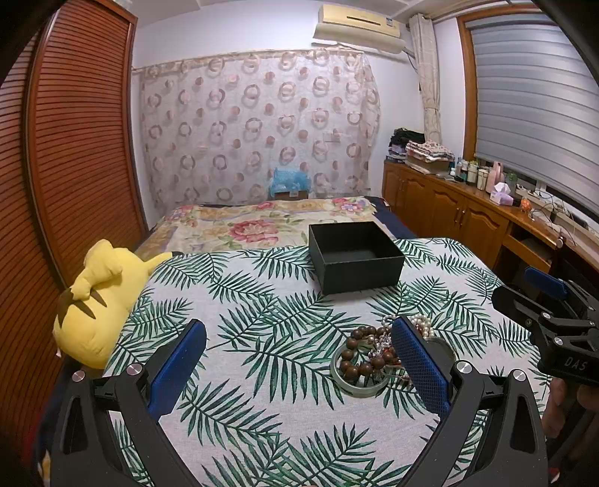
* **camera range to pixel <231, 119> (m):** 1.75
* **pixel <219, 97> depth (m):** 1.62
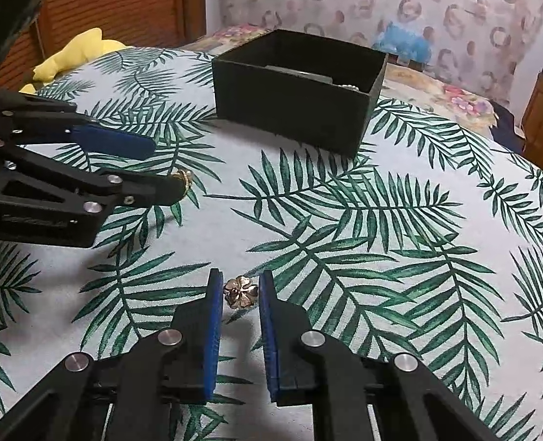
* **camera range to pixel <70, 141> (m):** 0.15
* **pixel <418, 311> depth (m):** 0.15
